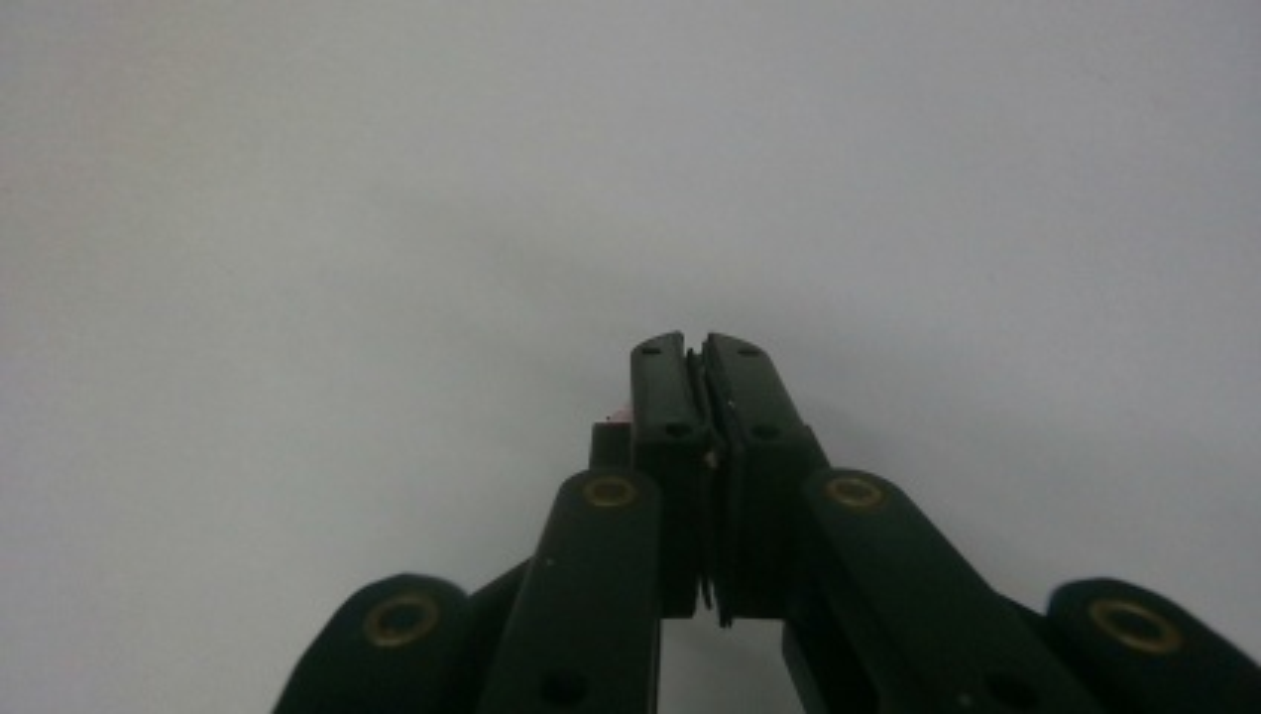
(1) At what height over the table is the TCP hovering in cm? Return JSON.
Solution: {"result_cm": 4.0}
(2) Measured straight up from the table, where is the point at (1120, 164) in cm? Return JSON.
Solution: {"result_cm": 0.0}
